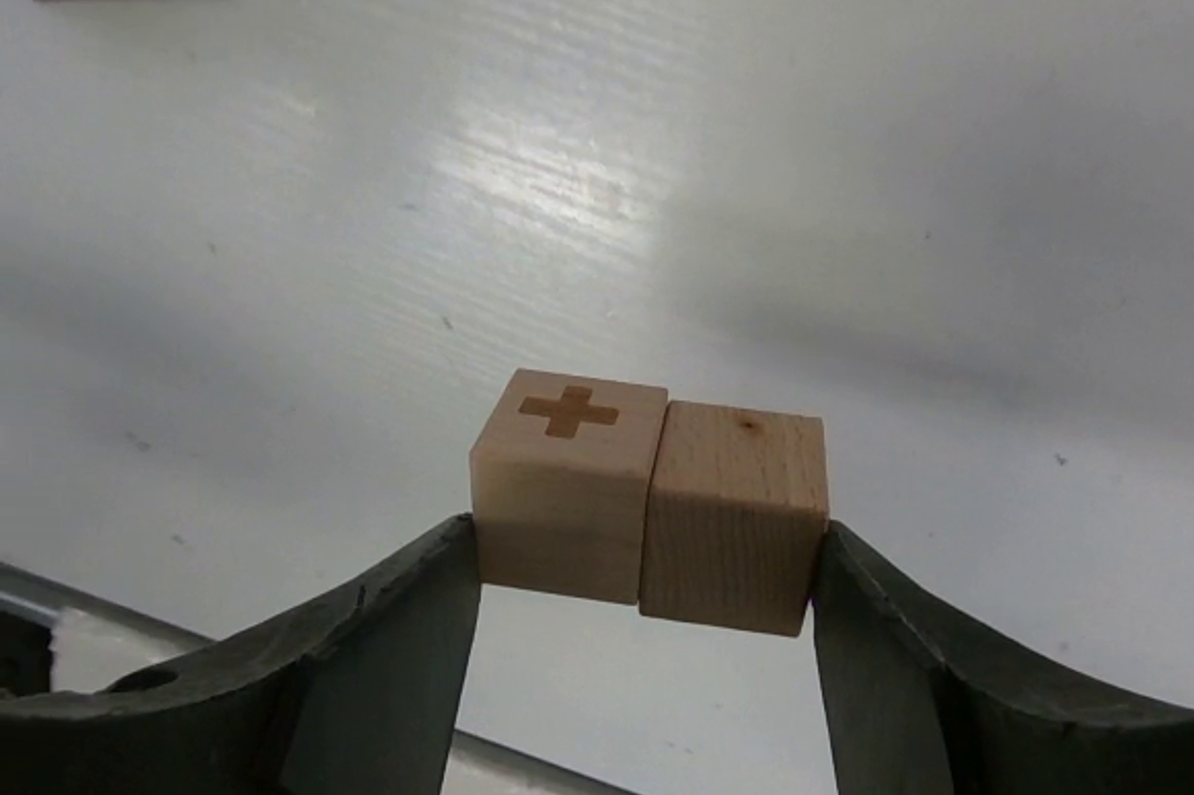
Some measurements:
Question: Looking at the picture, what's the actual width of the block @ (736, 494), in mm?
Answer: 29 millimeters

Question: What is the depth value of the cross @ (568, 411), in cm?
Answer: 14.2 centimeters

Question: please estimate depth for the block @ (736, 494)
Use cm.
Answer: 13.1 centimeters

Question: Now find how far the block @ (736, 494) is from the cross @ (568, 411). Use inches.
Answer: 1.3 inches

